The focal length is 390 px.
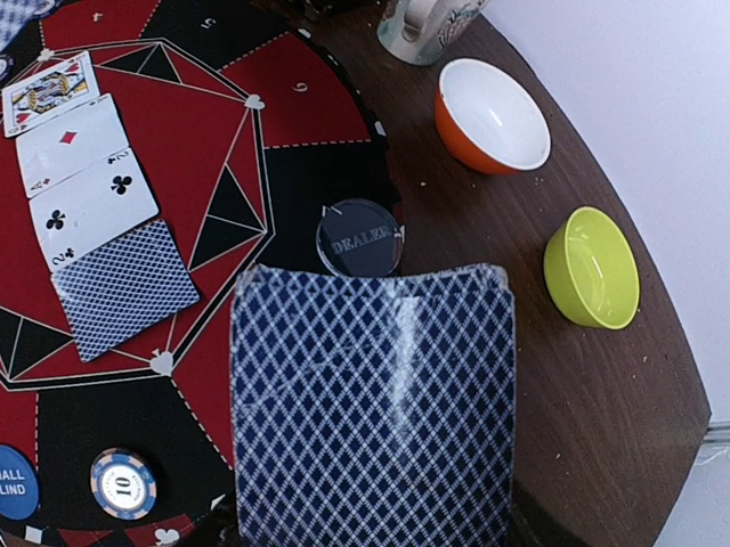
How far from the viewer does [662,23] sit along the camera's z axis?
28.8cm

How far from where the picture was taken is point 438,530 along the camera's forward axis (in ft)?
0.208

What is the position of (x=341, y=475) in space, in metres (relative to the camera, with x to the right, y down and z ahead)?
(-0.005, 0.038, 0.064)

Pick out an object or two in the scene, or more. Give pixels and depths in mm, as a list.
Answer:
- deck (371,399): 69 mm

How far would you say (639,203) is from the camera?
1.379ft

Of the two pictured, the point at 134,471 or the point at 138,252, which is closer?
the point at 134,471

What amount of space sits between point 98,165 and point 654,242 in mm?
608

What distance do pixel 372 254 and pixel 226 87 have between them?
17.8 cm

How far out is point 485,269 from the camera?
0.076m

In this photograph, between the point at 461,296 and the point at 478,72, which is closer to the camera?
the point at 461,296

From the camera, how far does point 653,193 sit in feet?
1.311

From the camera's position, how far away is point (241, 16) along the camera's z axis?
0.979 ft

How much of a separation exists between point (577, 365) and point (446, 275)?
0.318 metres

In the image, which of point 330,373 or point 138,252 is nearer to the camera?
point 330,373

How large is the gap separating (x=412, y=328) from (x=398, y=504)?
0.034m

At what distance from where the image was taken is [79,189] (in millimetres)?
206

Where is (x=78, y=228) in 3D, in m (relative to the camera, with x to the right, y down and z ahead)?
(-0.188, -0.027, 0.200)

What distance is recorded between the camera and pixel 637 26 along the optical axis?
0.314m
